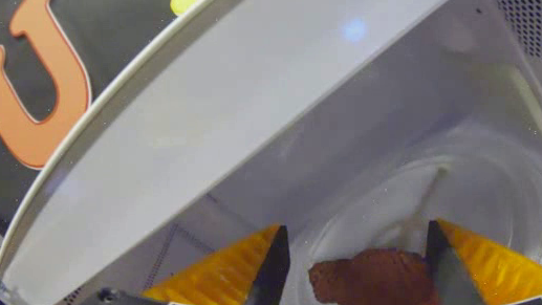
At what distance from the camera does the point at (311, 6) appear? It's roughly 60 mm from the lens.
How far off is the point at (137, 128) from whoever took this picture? Somewhere near 72 mm.
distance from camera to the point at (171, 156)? It's 74 mm away.
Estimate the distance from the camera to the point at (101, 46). Depth: 456 mm.
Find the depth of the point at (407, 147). Its depth is about 299 mm.
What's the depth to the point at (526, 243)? About 165 mm.
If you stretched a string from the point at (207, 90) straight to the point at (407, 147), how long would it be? Roughly 271 mm.
